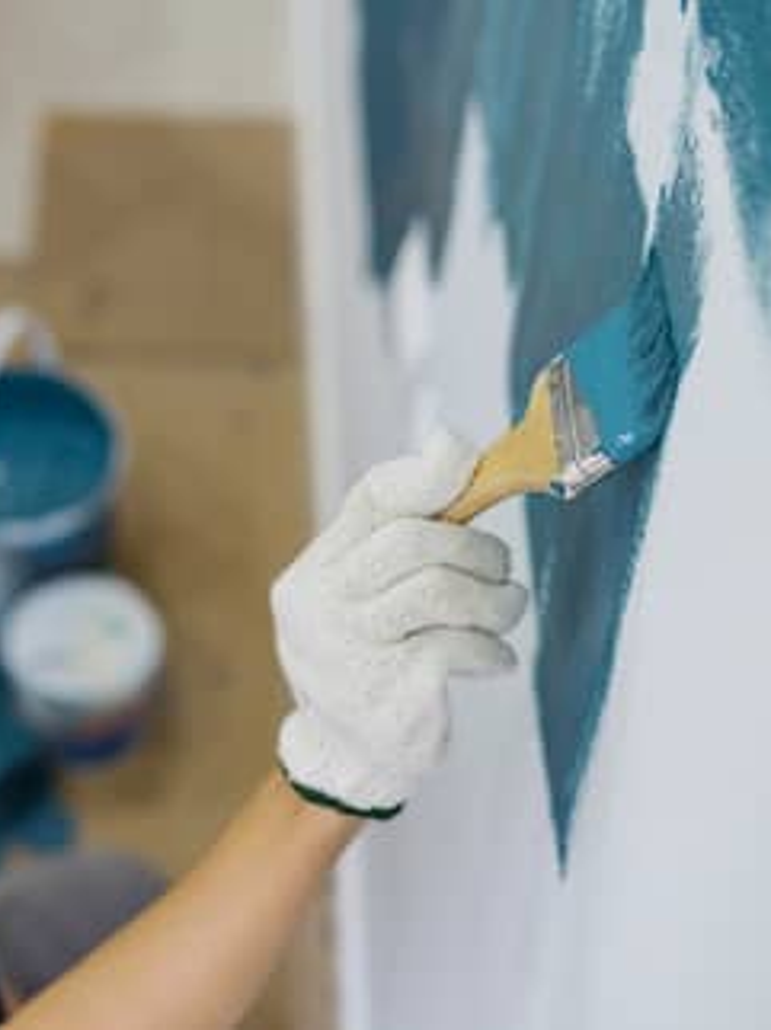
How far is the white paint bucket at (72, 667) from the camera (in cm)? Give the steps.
Opposite edges: (84, 572), (84, 764)
Physical size ≈ 17.7 cm
Size in pixels = 764 − 572 = 192 px
Focal length ≈ 1800 px
Distance from the camera = focal length × physical size / size in pixels = 1800 × 17.7 / 192 = 165.9 cm
